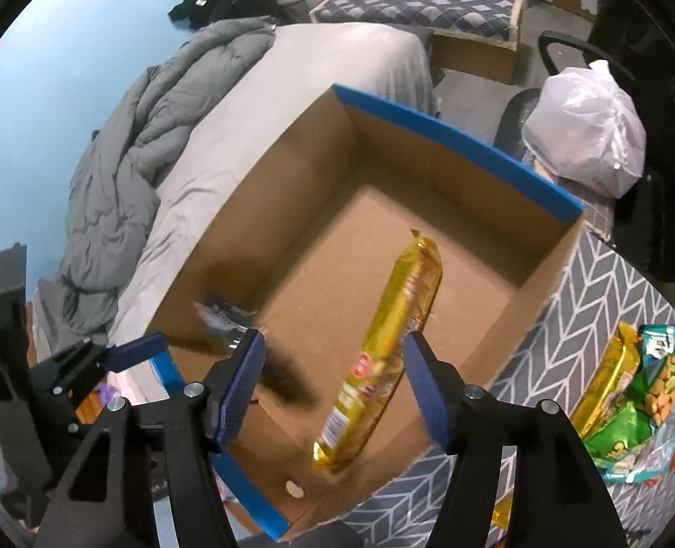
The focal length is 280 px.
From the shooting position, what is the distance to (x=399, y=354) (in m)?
0.218

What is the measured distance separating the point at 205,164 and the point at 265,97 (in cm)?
31.4

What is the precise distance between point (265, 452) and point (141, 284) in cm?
91.2

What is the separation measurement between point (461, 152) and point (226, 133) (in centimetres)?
91.6

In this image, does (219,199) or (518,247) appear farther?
(219,199)

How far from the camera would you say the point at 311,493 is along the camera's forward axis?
20.2 centimetres

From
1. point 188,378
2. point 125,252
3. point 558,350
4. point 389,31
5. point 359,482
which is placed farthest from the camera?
point 125,252

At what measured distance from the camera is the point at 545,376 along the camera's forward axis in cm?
18.7

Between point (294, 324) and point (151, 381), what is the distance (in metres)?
0.743

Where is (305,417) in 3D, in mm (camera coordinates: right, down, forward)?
(-32, 147, 259)

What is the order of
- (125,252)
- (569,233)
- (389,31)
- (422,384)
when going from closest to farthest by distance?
(422,384)
(569,233)
(389,31)
(125,252)

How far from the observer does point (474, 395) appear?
74 mm

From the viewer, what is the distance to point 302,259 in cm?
30.3

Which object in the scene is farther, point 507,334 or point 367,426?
point 367,426

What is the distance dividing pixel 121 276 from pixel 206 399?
1137mm

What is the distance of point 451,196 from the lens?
0.242 m

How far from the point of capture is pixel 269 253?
0.292 m

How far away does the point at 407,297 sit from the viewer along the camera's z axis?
21.3 centimetres

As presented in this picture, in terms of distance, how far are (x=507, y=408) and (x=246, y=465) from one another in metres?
0.211

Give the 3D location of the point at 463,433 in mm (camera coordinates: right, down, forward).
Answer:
(35, 44, 63)

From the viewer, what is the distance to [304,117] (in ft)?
0.698

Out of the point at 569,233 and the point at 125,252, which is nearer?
the point at 569,233

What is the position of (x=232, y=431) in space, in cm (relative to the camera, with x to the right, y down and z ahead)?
(-3.3, 5.1, 7.5)
